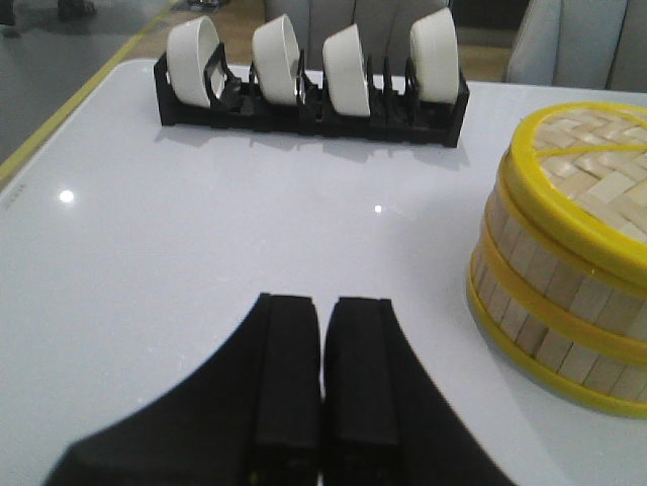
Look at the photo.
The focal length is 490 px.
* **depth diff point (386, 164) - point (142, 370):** 26.0 cm
